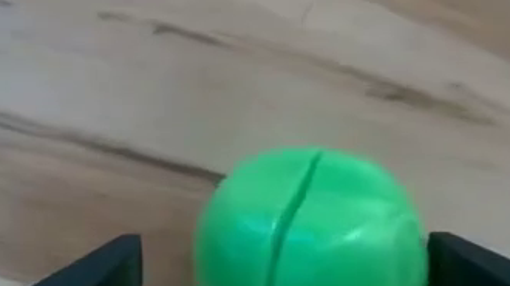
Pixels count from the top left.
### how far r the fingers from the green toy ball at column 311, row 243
1.6 cm.

